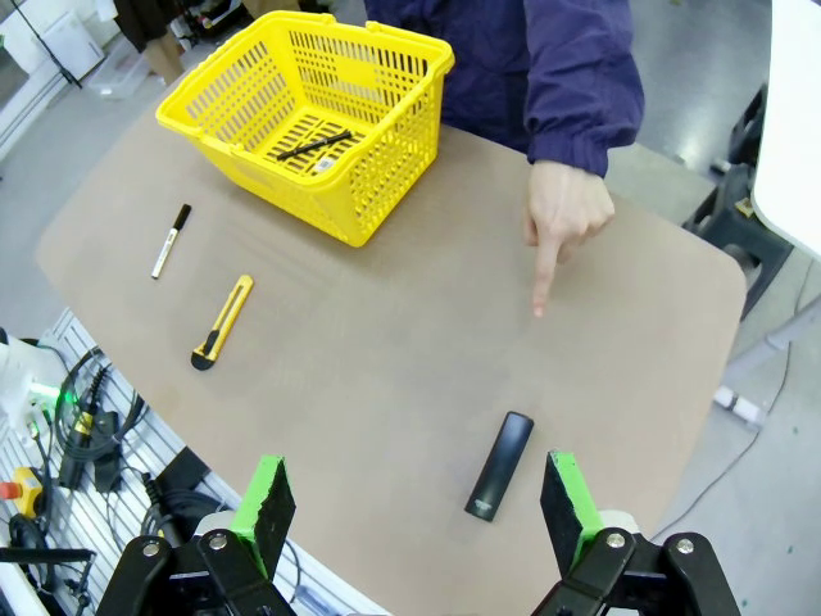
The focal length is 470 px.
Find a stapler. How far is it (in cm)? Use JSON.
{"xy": [500, 465], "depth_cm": 44.1}
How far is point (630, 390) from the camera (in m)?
0.492
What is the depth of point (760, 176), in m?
0.586
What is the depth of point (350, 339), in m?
0.568
